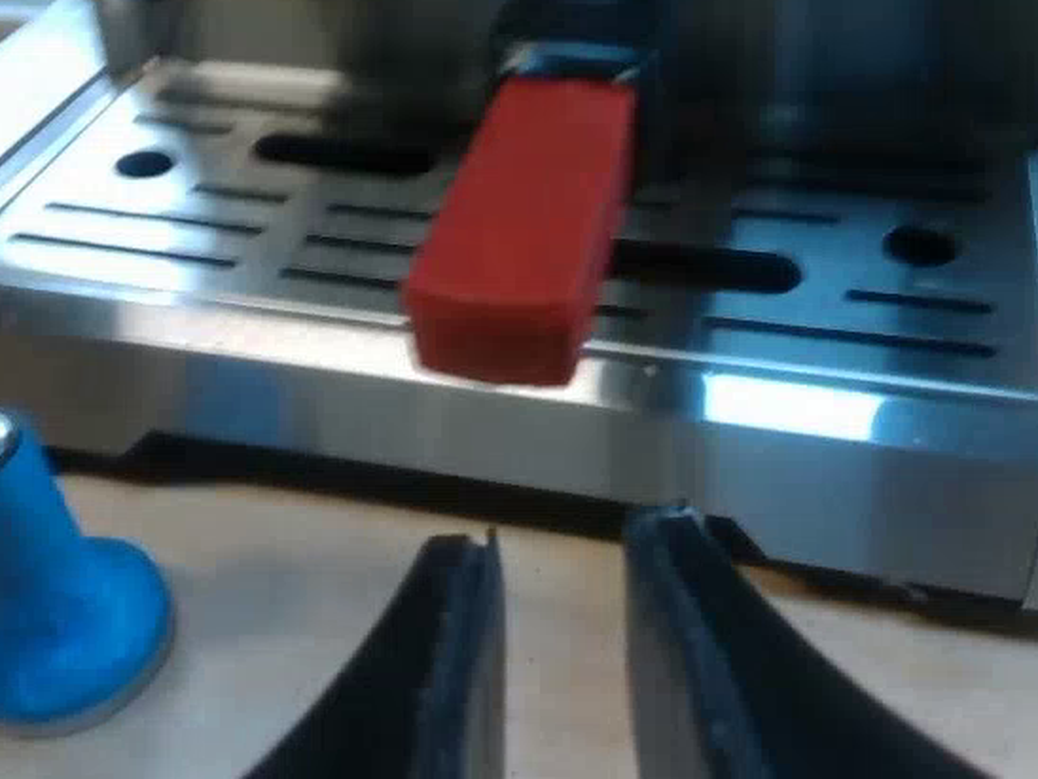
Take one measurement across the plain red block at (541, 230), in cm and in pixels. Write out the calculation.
Real size ≈ 2.2 cm
Opposite edges: (444, 203), (610, 250)
Size in the image = sqrt((610 - 444)^2 + (250 - 203)^2) = 173 px
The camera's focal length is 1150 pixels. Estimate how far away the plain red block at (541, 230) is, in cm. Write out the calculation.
Depth = focal length * real size / size in the image = 1150 * 2.2 / 173 = 14.6 cm
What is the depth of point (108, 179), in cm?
33.9
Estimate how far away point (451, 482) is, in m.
0.318
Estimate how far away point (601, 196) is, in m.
0.146
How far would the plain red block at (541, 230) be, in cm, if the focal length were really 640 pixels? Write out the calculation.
Depth = focal length * real size / size in the image = 640 * 2.2 / 173 = 8.1 cm
